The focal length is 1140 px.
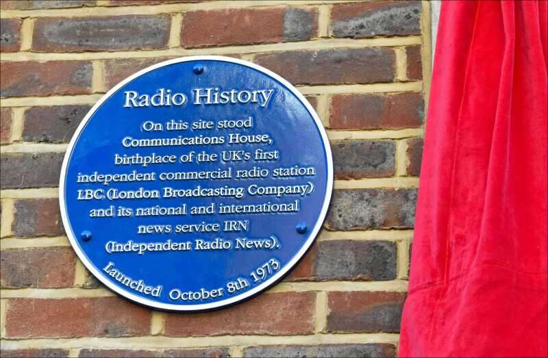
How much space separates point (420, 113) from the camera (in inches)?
103

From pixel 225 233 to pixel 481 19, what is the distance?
728 mm

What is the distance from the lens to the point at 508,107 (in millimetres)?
2270

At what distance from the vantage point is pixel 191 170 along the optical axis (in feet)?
8.59

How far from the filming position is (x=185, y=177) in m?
2.61

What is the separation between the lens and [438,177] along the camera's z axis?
7.54 ft

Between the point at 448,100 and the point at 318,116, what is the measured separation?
0.36m

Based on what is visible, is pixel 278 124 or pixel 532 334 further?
pixel 278 124

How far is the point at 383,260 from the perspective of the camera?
2502mm

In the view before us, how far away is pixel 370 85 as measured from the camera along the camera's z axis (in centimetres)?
264

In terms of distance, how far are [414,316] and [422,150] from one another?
486mm

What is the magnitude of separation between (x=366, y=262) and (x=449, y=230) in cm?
30

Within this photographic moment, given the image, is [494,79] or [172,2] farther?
[172,2]

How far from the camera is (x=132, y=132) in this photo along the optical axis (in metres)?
2.67

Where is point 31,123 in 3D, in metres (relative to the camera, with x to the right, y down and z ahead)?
(-0.58, -0.13, 2.75)

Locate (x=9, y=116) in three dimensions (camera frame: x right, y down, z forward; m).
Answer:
(-0.64, -0.15, 2.76)

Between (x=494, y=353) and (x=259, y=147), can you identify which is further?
(x=259, y=147)

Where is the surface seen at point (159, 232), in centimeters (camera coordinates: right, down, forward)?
(-26, 12, 257)

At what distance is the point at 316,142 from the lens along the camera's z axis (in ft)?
8.48

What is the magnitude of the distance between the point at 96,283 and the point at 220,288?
29cm

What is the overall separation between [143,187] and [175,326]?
1.10 feet
